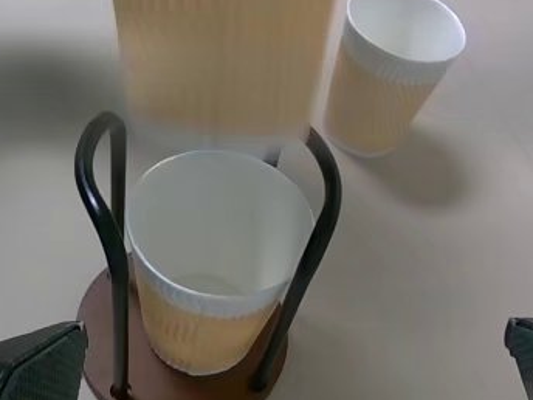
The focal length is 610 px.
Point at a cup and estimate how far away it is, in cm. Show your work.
Location: (405, 36)
Endpoints: (337, 61), (437, 82)
Span in the image = sqrt((437 - 337)**2 + (82 - 61)**2) = 102 px
Real span ~ 5.9 cm
Distance from the camera = focal length * real span / span in the image = 610 * 5.9 / 102 = 35.3 cm
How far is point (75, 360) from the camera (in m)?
0.10
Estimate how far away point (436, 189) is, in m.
0.40
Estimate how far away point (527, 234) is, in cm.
39.3
